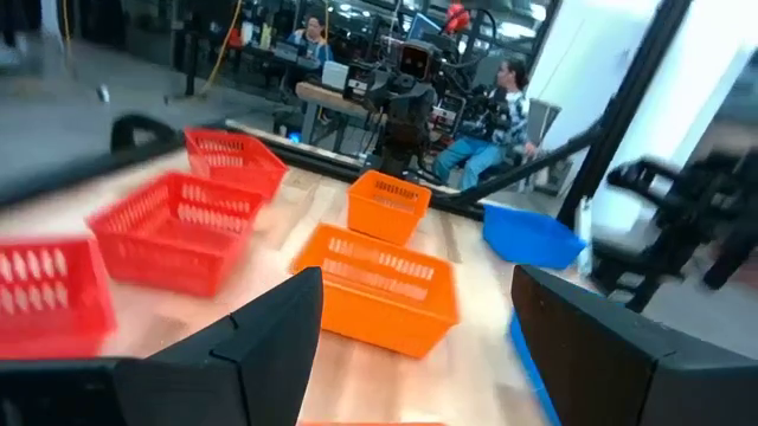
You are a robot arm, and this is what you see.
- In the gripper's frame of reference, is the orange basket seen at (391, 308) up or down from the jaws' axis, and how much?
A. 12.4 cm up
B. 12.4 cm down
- B
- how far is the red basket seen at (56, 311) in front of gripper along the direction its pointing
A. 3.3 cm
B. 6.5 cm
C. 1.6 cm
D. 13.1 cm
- D
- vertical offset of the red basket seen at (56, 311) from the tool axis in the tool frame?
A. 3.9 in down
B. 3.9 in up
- A
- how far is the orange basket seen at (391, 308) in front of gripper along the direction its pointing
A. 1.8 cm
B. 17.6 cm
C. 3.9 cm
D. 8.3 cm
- B
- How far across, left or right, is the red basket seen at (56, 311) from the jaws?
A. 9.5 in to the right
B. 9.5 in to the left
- B
